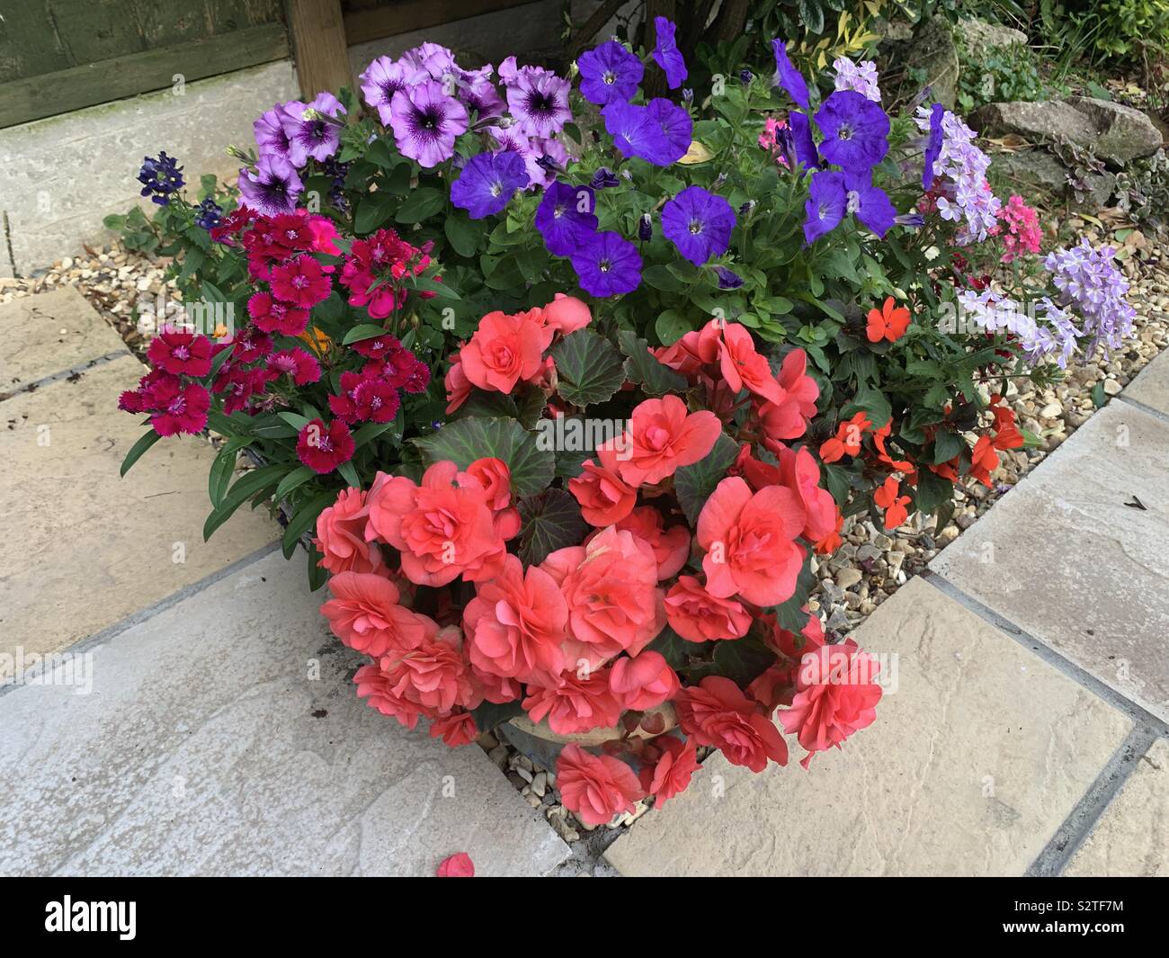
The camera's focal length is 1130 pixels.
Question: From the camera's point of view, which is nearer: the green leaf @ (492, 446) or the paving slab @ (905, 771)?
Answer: The green leaf.

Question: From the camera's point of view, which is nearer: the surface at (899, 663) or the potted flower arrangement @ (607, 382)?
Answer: The potted flower arrangement @ (607, 382).

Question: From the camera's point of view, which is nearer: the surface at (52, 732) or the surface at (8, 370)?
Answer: The surface at (52, 732).

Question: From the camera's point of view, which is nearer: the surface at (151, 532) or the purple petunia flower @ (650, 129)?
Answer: The purple petunia flower @ (650, 129).

